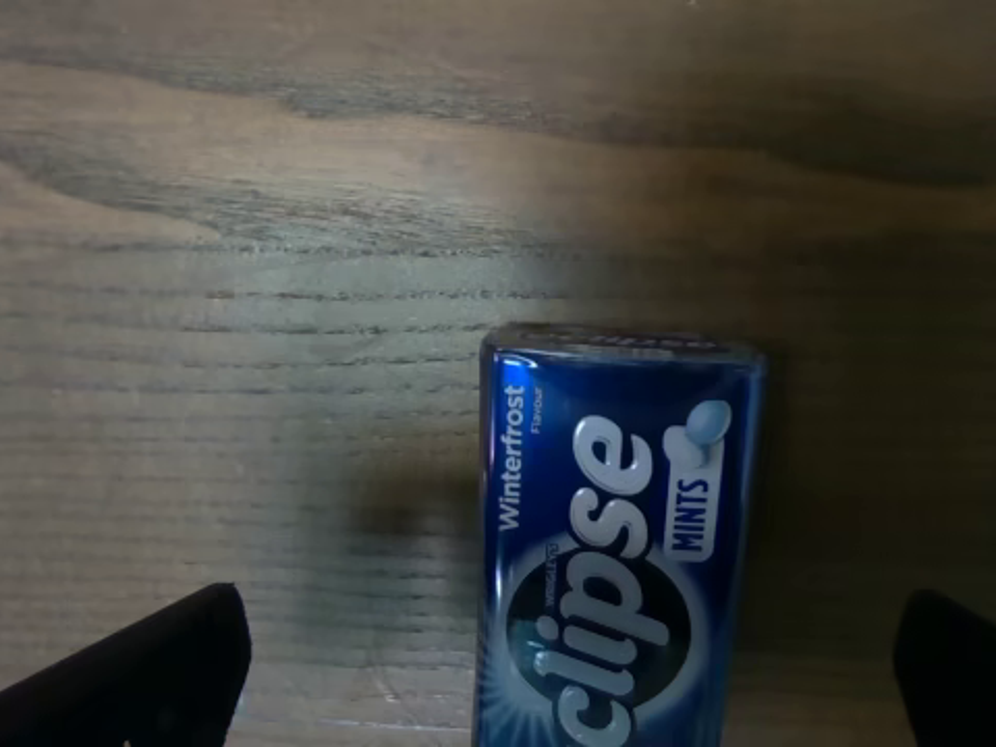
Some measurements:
Query: I need to line up with the mint pack at pixel (621,561). How far sideways (cm)?
Result: I'd say 0.6 centimeters right.
Query: If I want the jaws centered on the mint pack at pixel (621,561) vertically in the wrist view, how far up or down do I go (cm)?
Result: Roughly 0.6 centimeters up.
